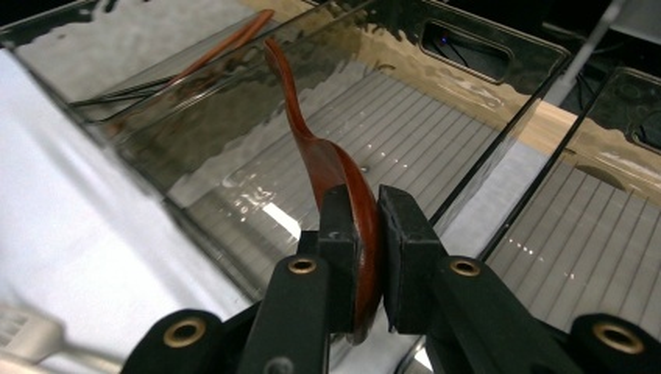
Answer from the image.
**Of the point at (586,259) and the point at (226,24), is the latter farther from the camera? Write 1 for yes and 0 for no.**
1

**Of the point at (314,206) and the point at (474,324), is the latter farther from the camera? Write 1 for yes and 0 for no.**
0

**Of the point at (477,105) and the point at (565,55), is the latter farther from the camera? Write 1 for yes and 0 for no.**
0

